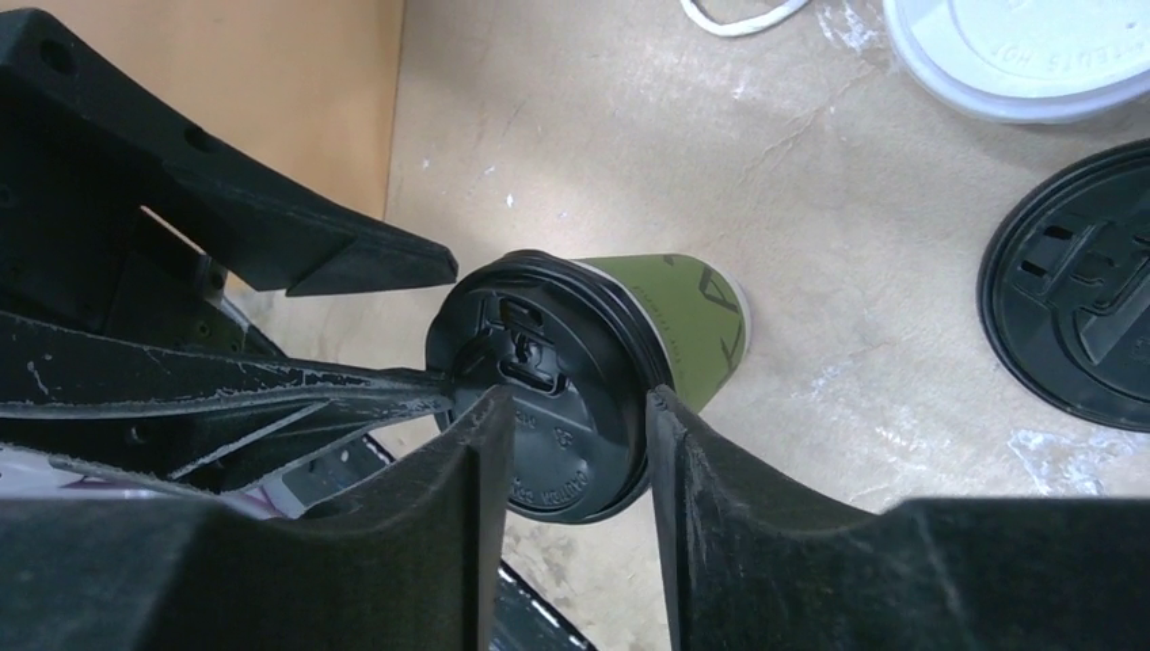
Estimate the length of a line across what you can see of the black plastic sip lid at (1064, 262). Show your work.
Actual span ≈ 7.5 cm
Endpoints: (1064, 170), (1064, 408)
Span in pixels = 408 − 170 = 238 px
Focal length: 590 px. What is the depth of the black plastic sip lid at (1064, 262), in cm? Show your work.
Distance = focal length × actual span ÷ span in pixels = 590 × 7.5 ÷ 238 = 18.6 cm
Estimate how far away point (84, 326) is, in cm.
14.9
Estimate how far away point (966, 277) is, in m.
0.208
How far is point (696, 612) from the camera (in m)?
0.081
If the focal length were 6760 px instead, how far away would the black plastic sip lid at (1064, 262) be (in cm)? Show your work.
Distance = focal length × actual span ÷ span in pixels = 6760 × 7.5 ÷ 238 = 213.0 cm
